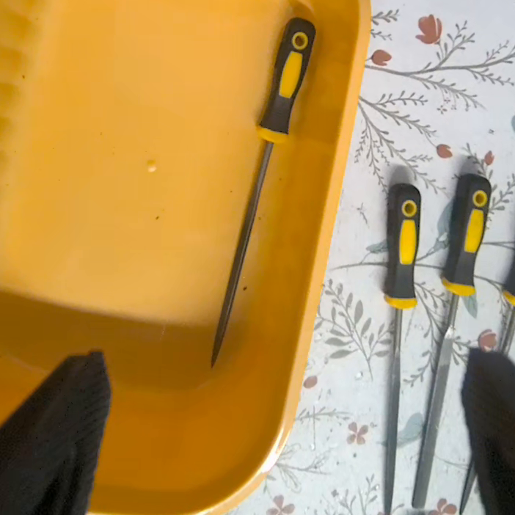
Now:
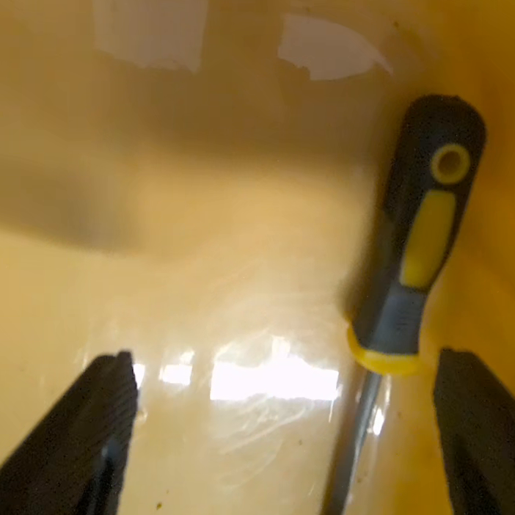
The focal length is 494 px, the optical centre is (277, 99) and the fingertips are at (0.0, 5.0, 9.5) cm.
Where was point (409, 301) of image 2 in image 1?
[284, 103]
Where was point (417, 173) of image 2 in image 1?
[287, 44]
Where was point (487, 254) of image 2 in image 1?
[317, 86]
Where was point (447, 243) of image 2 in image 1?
[299, 78]
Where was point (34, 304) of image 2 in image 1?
[110, 99]
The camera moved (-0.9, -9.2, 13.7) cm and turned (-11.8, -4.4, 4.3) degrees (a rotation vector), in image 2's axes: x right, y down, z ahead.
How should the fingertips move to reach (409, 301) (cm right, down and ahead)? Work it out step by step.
In image 1: (284, 103)
Lens distortion: small
Corrected for the turn = (284, 103) rotated by (11.8, 4.4, -4.3) degrees = (319, -2)
Parallax in y = -2 - 301 = -303 px
Pixels from centre = -2 - 99 = -101 px
Depth = (focal length * move down - pixels from centre * move ahead) / parallax = (494 * (-9.2) - (-101) * 13.7) / (-303) = (-4544.8 - (-1383.7)) / (-303) = -3161.1 / (-303) = 10.4 cm
Right of the camera ~ 2.8 cm
Down from the camera ~ 4.0 cm
From the fingertips = (right, down, depth) - fingertips = (2.8, 4.0, 10.4) - (0.0, 5.0, 9.5) = (2.8, -1.0, 0.9) cm
Between the fingers? maybe
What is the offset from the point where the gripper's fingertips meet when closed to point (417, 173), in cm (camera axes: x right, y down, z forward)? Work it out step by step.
In image 1: (287, 44)
Lens distortion: small
Corrected for the turn = (287, 44) rotated by (11.8, 4.4, -4.3) degrees = (318, -66)
Parallax in y = -66 - 173 = -239 px
Pixels from centre = -66 - 99 = -165 px
Depth = (focal length * move down - pixels from centre * move ahead) / parallax = (494 * (-9.2) - (-165) * 13.7) / (-239) = (-4544.8 - (-2260.5)) / (-239) = -2284.3 / (-239) = 9.6 cm
Right of the camera = (x - centre x) * depth / focal length = (417 - 277) * 9.6 / 494 = 2.7 cm
Down from the camera = (y - centre y) * depth / focal length = (173 - 99) * 9.6 / 494 = 1.4 cm
From the fingertips = (right, down, depth) - fingertips = (2.7, 1.4, 9.6) - (0.0, 5.0, 9.5) = (2.7, -3.6, 0.1) cm
Between the fingers? no
